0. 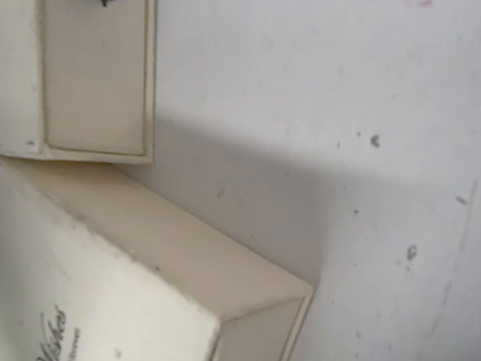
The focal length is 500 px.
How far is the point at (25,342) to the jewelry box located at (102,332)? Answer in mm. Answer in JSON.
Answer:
{"answer_mm": 27}
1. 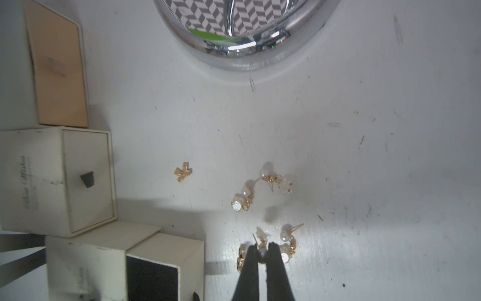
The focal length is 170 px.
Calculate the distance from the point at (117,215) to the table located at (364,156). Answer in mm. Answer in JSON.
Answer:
{"answer_mm": 217}
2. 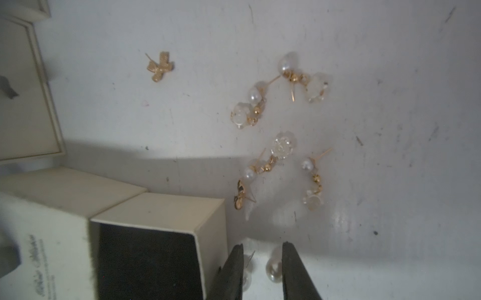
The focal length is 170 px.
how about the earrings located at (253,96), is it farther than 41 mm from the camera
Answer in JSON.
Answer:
{"answer": true}
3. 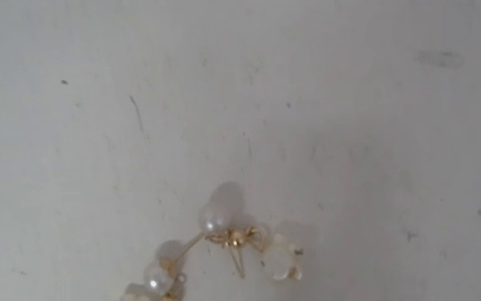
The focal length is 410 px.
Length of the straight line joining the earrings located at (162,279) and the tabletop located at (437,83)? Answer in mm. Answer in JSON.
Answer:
{"answer_mm": 75}
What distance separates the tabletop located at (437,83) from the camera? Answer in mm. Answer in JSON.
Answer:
{"answer_mm": 96}
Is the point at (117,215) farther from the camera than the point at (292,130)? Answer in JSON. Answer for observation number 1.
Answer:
{"answer": true}
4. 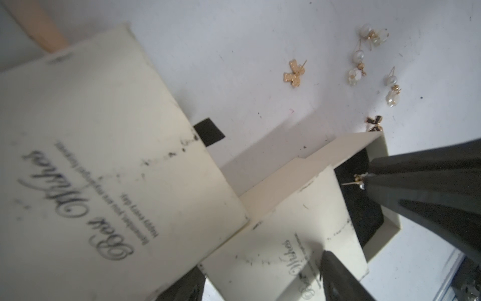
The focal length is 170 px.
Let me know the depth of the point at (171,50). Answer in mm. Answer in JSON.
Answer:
{"answer_mm": 89}
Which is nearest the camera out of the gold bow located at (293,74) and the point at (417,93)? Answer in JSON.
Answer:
{"answer": "gold bow located at (293,74)"}
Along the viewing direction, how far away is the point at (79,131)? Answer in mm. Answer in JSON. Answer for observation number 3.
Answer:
{"answer_mm": 103}
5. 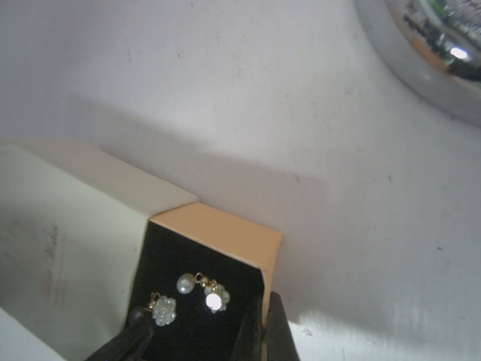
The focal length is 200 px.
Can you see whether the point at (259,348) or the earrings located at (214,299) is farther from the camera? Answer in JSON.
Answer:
{"answer": "earrings located at (214,299)"}
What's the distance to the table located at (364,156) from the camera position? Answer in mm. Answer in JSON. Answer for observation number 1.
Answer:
{"answer_mm": 117}
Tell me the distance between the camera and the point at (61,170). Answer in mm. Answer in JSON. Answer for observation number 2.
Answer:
{"answer_mm": 118}
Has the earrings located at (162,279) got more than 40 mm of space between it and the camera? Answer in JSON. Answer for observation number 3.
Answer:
{"answer": true}
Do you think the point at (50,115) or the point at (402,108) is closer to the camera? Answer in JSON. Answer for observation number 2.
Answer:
{"answer": "point at (402,108)"}
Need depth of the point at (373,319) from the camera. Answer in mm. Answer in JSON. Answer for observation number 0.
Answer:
{"answer_mm": 105}
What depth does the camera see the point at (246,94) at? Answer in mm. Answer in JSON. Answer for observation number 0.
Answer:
{"answer_mm": 121}
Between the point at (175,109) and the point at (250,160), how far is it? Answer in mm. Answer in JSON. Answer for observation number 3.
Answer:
{"answer_mm": 22}
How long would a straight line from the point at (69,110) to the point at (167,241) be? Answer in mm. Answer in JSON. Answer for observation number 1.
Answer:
{"answer_mm": 138}
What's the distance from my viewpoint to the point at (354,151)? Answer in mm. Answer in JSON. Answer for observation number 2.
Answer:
{"answer_mm": 87}
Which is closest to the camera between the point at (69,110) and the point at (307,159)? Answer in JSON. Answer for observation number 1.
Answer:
{"answer": "point at (307,159)"}
